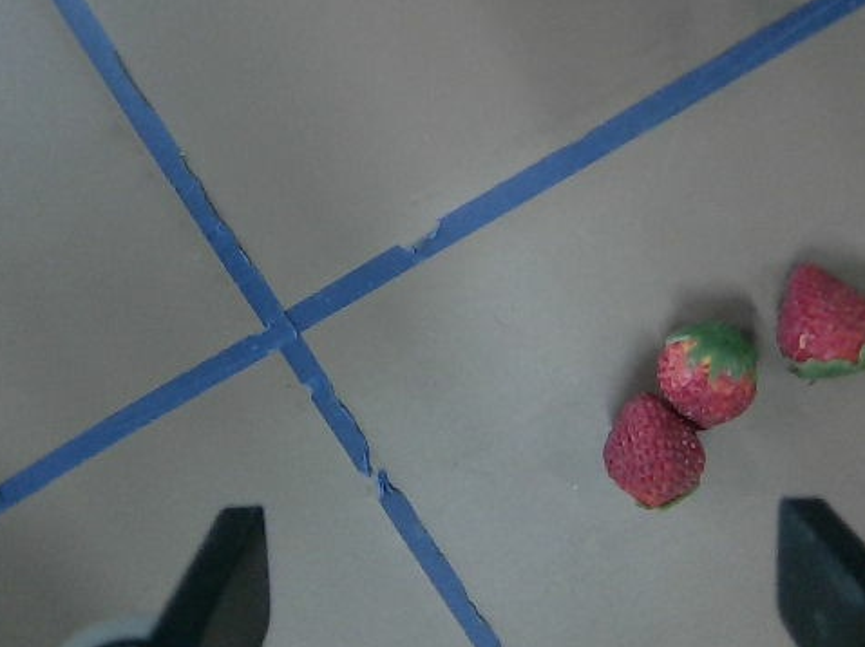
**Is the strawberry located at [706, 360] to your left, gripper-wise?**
Nope.

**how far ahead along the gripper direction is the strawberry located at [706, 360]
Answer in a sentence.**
The strawberry located at [706, 360] lies ahead of the gripper tips, along the gripper axis, by 10.5 centimeters.

